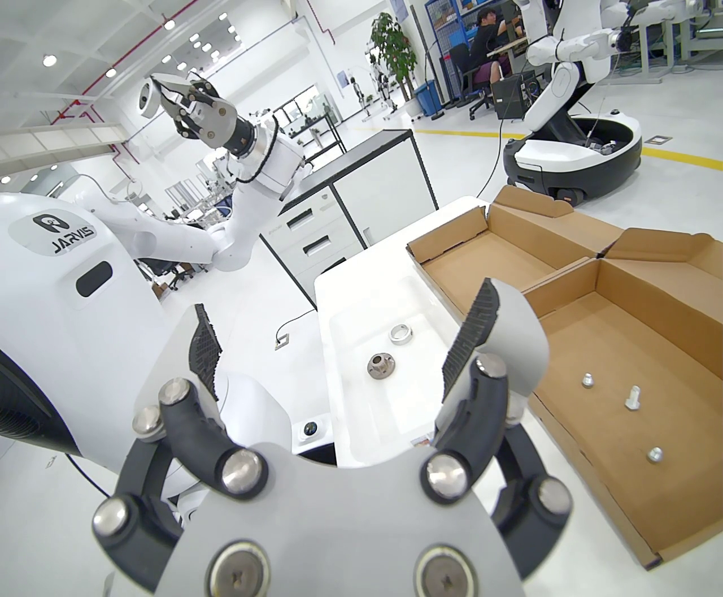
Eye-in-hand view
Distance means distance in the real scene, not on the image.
dist point (142,437) to point (222,26) - 7.6 m
camera depth of point (388,44) - 4.6 m
point (613,193) z-depth - 1.5 m
measured distance point (388,44) to point (276,106) - 2.6 m
distance camera to point (330,24) - 5.0 m
point (222,26) distance from lens - 5.1 m
more distant of point (276,106) / point (142,437) - Point (276,106)
Euclidean point (330,24)–point (613,193) - 6.1 m
